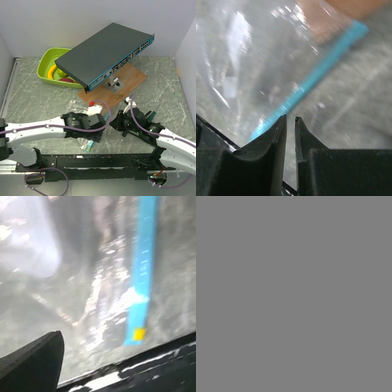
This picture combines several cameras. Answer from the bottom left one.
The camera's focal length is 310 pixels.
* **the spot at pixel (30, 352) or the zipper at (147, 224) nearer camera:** the spot at pixel (30, 352)
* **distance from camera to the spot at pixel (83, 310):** 26.4 cm
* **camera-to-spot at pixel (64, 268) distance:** 25.4 cm
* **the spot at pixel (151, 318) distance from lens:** 26.1 cm
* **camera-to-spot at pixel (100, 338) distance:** 27.2 cm
